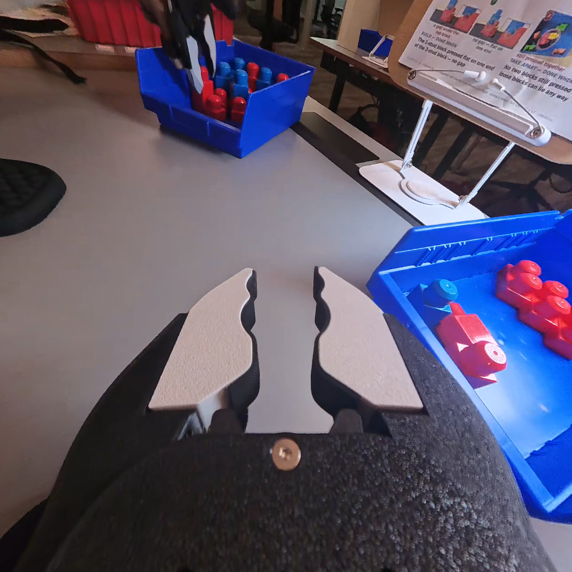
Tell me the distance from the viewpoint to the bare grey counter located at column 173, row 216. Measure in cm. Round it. 32
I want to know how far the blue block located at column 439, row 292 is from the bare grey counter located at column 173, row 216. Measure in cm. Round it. 33
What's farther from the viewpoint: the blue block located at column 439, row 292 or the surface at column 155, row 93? surface at column 155, row 93
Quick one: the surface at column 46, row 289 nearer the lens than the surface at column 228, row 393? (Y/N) N
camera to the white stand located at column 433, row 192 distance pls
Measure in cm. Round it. 48
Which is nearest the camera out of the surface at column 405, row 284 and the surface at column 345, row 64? surface at column 405, row 284
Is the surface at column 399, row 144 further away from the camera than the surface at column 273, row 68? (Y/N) Y
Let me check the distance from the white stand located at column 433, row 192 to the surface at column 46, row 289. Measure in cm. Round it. 61
